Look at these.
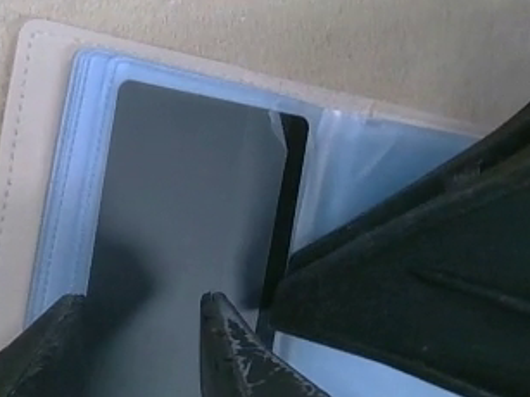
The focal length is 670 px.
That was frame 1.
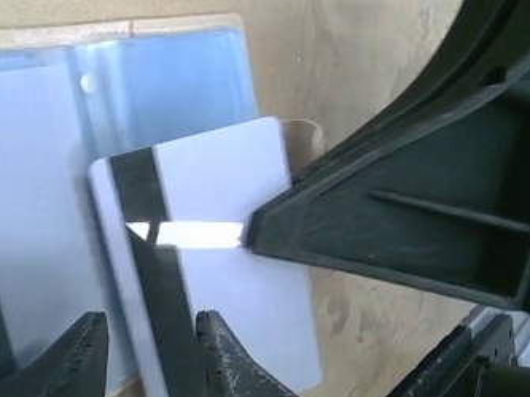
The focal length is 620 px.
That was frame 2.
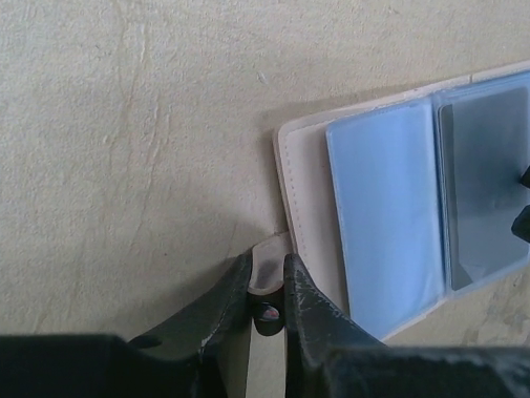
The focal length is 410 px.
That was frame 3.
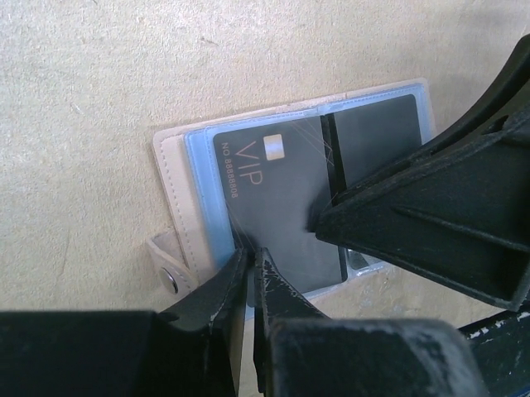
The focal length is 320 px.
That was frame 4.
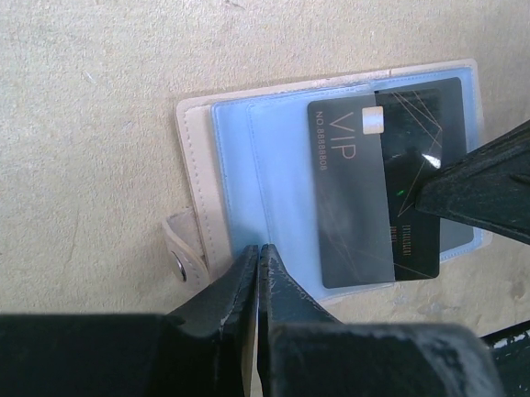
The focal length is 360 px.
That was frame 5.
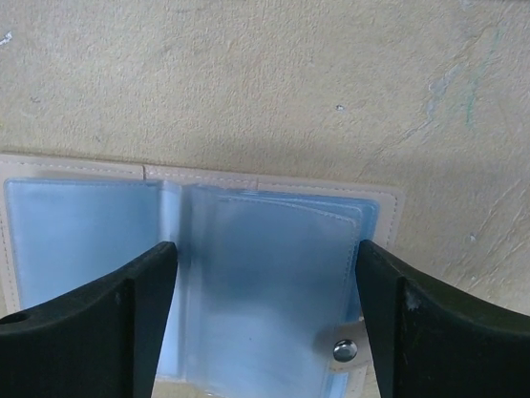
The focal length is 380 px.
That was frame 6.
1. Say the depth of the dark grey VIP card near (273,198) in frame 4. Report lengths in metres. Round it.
0.16 metres
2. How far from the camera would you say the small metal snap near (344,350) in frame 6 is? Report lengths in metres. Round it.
0.17 metres
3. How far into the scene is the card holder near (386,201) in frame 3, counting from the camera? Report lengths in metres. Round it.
0.16 metres
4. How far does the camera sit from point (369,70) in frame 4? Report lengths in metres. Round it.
0.18 metres
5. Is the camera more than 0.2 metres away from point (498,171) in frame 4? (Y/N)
N
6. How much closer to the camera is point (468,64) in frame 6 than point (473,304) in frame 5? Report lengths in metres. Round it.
0.07 metres
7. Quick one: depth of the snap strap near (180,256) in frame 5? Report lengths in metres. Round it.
0.15 metres
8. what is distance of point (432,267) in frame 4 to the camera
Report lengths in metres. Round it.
0.13 metres
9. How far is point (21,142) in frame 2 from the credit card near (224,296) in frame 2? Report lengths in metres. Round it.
0.07 metres
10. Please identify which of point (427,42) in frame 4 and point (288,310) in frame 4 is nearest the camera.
point (288,310) in frame 4
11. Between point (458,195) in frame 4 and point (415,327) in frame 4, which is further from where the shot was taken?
point (458,195) in frame 4
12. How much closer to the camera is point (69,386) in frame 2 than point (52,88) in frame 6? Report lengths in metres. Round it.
0.04 metres
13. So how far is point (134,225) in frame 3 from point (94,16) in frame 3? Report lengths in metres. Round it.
0.06 metres
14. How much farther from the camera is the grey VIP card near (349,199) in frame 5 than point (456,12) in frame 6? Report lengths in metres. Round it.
0.03 metres
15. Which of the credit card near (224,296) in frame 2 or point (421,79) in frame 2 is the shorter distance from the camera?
the credit card near (224,296) in frame 2
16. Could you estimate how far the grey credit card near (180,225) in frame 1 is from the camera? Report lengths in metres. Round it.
0.17 metres
